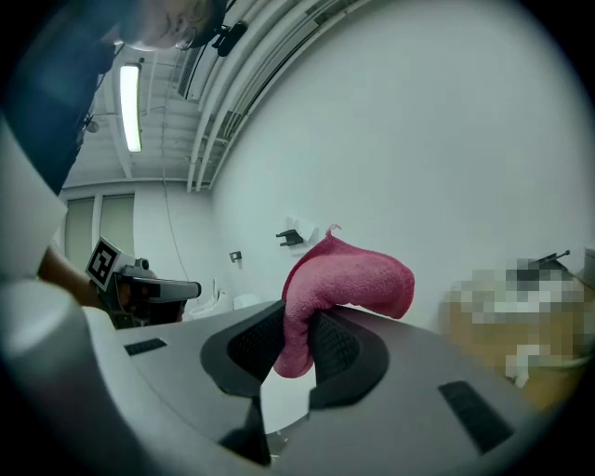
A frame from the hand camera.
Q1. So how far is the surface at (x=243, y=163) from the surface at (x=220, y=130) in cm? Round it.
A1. 59 centimetres

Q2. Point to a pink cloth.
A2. (x=349, y=279)

